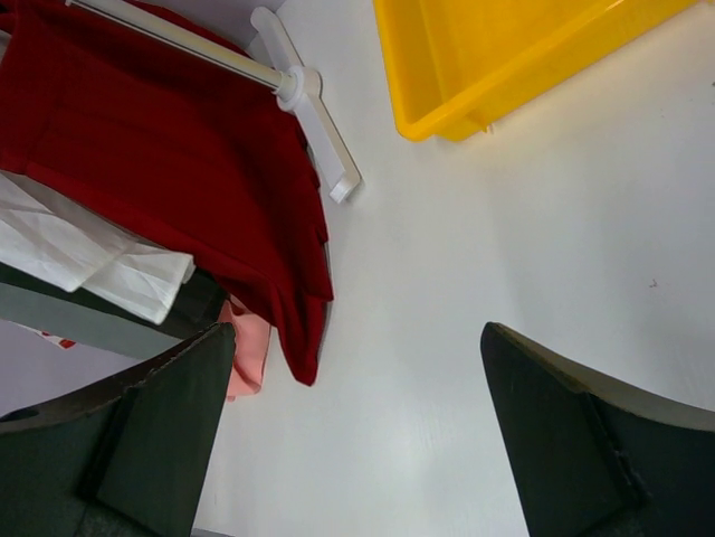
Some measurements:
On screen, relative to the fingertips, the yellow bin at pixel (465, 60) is higher.
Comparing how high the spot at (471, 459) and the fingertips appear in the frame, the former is lower.
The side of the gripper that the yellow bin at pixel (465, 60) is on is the right.
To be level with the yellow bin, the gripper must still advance 301 mm.
